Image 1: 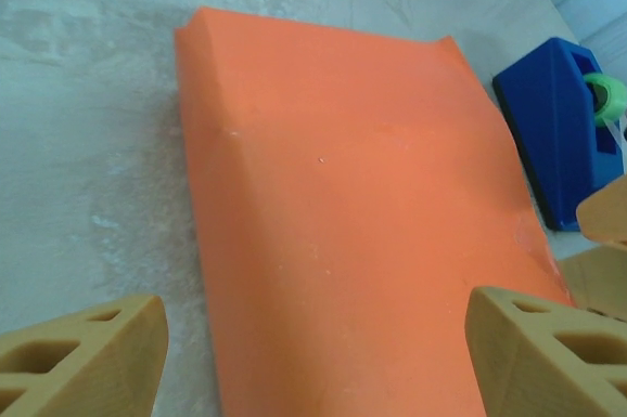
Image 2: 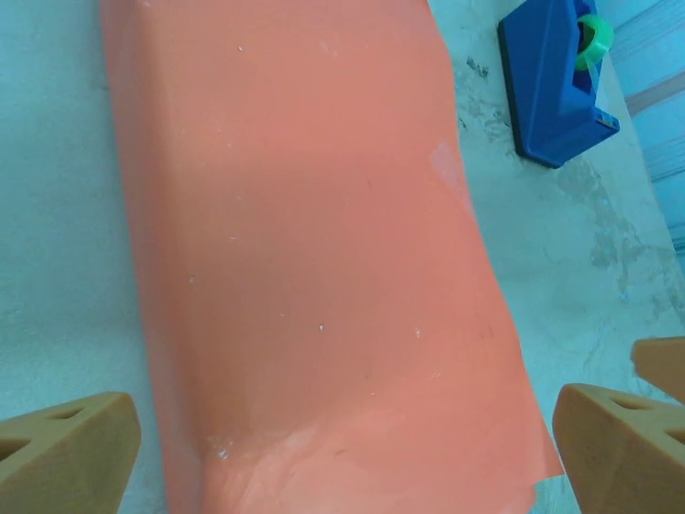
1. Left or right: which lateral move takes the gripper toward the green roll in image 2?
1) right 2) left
1) right
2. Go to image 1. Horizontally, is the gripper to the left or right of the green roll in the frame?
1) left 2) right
1) left
